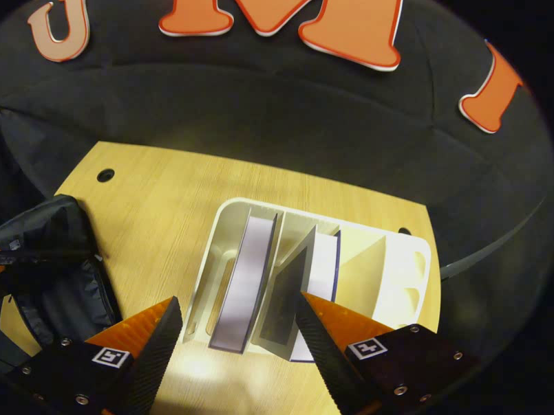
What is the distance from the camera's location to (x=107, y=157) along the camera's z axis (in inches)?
20.07

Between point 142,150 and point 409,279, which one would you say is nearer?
point 409,279

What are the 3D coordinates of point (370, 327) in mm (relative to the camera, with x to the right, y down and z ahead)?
(56, 73, 97)

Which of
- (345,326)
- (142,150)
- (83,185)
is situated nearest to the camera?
(345,326)

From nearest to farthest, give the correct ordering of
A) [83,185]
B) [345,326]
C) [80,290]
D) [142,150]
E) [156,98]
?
[345,326]
[80,290]
[156,98]
[83,185]
[142,150]

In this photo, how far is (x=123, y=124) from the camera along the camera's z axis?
441mm

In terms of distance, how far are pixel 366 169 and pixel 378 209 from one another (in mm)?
148

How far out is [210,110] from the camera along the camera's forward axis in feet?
1.31

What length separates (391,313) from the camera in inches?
10.56

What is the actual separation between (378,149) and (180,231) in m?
0.47

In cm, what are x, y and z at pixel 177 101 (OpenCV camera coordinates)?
(-19.1, -25.2, 37.3)

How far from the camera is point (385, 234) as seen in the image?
1.030 ft

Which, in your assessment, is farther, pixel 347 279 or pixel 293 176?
pixel 293 176

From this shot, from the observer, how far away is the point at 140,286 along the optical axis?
1.141ft

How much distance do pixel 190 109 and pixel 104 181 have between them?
1.087 ft

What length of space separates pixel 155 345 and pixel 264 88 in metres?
0.41

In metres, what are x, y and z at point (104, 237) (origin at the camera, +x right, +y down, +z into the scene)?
(-0.380, 0.078, 0.380)

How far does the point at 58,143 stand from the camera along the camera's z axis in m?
0.49

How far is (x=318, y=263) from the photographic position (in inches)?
8.42

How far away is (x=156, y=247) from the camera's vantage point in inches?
15.87

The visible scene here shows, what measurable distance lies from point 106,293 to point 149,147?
0.48 metres

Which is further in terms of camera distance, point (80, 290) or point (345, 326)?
point (80, 290)

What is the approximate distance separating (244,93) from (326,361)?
0.42 meters
